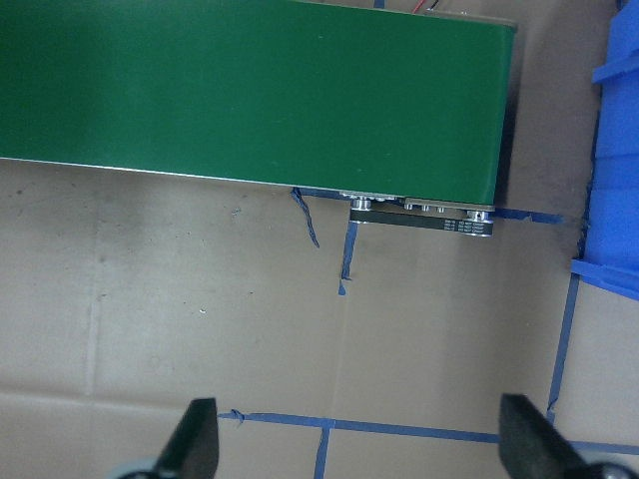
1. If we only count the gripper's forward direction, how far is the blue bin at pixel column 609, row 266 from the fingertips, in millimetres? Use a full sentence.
Ignoring sideways offset, the blue bin at pixel column 609, row 266 is ahead of the fingertips along the gripper's axis by 264 mm.
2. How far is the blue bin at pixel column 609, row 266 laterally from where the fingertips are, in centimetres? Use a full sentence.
The left-right offset of the blue bin at pixel column 609, row 266 with respect to the end effector is 24.9 cm right.
